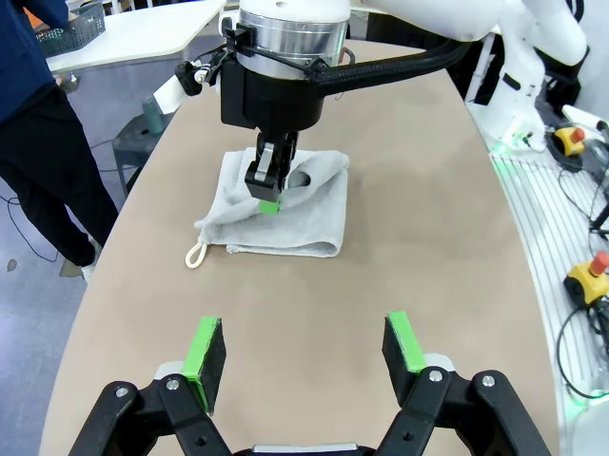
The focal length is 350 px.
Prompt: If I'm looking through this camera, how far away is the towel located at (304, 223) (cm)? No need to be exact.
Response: 46 cm

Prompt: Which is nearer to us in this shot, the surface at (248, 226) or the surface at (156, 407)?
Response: the surface at (156, 407)

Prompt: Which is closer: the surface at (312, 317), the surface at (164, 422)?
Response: the surface at (164, 422)

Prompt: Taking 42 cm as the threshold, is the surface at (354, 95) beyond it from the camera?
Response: yes

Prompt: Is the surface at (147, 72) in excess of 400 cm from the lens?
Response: no

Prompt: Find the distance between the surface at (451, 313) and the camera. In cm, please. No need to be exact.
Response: 38 cm

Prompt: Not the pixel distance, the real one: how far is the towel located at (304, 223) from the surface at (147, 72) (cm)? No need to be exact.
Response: 288 cm

